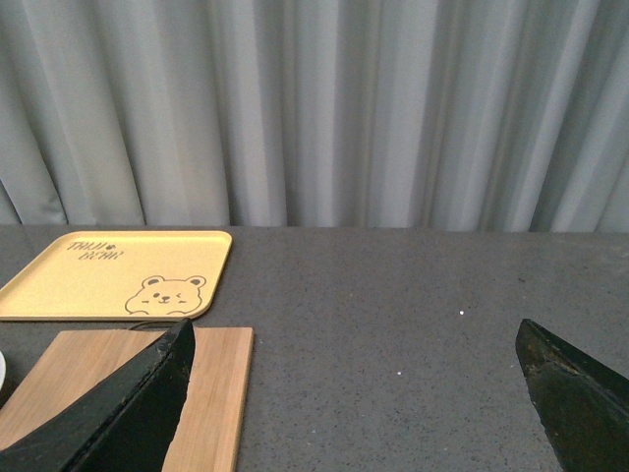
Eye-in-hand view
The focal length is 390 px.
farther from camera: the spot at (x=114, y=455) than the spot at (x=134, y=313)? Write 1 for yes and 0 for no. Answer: 0
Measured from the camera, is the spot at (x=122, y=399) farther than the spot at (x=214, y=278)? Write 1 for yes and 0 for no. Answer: 0
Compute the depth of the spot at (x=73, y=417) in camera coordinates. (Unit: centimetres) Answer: It's roughly 6.6 cm from the lens.
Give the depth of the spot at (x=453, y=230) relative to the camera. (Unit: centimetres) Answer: The spot at (x=453, y=230) sits about 76.7 cm away.
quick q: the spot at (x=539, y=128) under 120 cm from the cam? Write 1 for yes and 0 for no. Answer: 1
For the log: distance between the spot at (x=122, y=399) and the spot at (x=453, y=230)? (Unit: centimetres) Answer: I get 76.3 cm.
